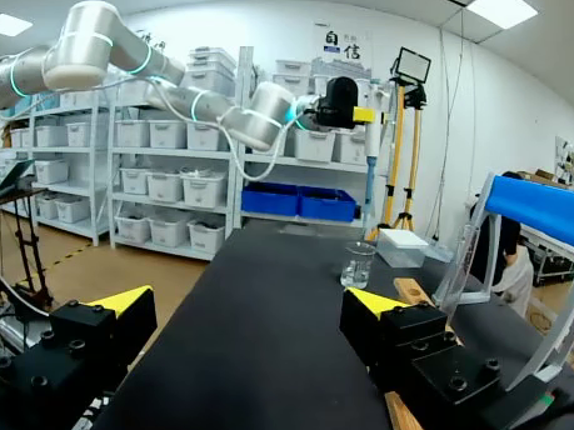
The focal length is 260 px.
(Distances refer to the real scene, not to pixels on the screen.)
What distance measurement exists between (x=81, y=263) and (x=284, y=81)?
2.276m

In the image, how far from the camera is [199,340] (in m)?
0.320

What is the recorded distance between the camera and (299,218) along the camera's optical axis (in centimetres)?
196.1

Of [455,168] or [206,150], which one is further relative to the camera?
[455,168]

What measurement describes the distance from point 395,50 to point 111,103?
2786 mm

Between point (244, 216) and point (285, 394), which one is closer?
point (285, 394)

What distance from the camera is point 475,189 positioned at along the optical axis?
2430mm

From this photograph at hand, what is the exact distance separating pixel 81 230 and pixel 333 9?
345.7cm

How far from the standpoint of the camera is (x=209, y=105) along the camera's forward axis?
60.8 cm

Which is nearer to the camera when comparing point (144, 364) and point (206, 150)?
point (144, 364)

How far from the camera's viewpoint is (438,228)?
247.5 cm

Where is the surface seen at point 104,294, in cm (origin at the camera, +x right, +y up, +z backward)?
(-122.9, -57.7, -144.2)

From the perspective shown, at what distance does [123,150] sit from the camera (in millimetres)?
1885

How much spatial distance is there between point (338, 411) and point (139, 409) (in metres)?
0.211

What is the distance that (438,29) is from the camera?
203.4 centimetres

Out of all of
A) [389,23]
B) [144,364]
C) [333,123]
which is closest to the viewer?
[144,364]

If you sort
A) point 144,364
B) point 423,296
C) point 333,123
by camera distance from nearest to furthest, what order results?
point 144,364, point 423,296, point 333,123

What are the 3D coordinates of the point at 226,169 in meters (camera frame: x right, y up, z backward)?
(-0.533, 0.408, -2.290)

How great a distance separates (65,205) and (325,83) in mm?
2838

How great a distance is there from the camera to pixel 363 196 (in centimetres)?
248.9

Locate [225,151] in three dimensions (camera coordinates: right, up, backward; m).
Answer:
(-0.476, 0.497, -1.993)

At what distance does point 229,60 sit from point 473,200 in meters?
2.568

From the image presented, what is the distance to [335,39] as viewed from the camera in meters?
2.129
